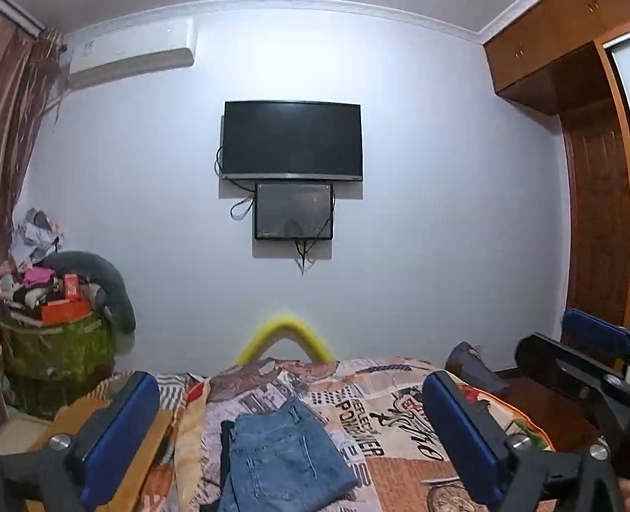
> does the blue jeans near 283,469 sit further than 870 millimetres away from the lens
No
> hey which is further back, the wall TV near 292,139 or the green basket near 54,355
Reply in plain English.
Checking the wall TV near 292,139 against the green basket near 54,355, the farther from the camera turns out to be the wall TV.
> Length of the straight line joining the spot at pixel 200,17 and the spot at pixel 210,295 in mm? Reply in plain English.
As the crow flies, the spot at pixel 200,17 to the spot at pixel 210,295 is 1756 millimetres.
